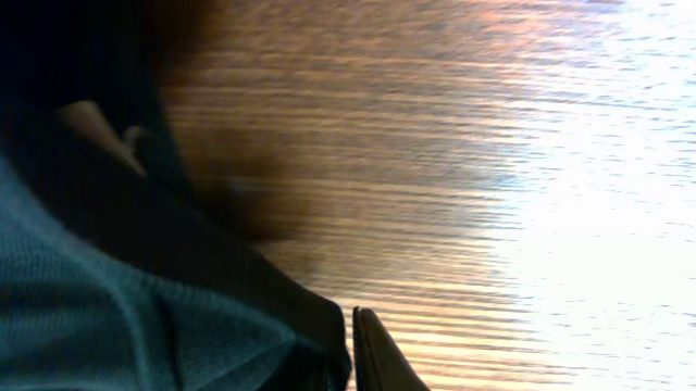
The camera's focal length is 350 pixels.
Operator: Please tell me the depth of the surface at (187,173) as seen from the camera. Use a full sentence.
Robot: The surface at (187,173) sits 4.2 inches from the camera.
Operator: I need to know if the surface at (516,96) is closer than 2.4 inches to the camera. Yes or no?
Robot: No
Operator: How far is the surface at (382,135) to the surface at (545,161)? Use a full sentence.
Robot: The surface at (382,135) and the surface at (545,161) are 1.7 inches apart.
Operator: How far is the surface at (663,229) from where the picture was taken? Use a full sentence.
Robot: From where the picture was taken, the surface at (663,229) is about 3.9 inches away.
